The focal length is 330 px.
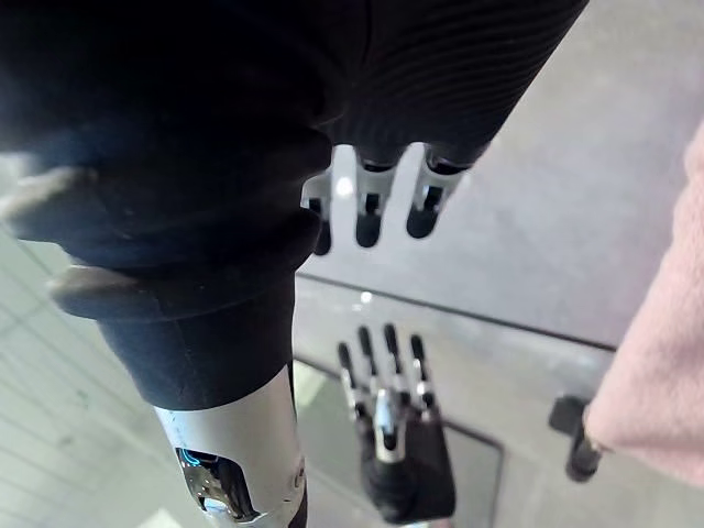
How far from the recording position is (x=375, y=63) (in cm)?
6.8

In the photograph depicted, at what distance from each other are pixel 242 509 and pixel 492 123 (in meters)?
0.131

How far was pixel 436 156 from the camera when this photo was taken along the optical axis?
119 millimetres

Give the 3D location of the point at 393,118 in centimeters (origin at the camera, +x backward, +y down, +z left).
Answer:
(-8.8, -4.3, -1.3)

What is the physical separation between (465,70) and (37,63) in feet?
0.243

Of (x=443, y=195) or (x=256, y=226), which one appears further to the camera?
(x=443, y=195)

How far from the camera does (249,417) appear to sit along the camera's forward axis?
8.2cm

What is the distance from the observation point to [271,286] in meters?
0.065

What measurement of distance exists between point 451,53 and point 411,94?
0.013 metres

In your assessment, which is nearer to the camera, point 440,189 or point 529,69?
point 529,69

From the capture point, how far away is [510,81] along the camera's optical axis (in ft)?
0.254

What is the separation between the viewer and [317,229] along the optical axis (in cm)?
7.3

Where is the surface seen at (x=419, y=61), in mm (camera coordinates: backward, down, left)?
(-69, -45, -16)

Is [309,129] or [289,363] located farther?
[289,363]

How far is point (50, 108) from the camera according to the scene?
0.039 metres

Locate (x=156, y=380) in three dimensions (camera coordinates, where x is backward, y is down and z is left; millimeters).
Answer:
(-71, 22, 40)

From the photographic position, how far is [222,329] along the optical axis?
6.6 centimetres

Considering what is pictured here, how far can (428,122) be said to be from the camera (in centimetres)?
9.0

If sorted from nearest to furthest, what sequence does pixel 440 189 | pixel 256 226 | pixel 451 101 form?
pixel 256 226 < pixel 451 101 < pixel 440 189

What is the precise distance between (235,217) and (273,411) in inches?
2.18

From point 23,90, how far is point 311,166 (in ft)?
0.133

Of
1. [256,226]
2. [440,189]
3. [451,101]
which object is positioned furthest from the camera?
[440,189]
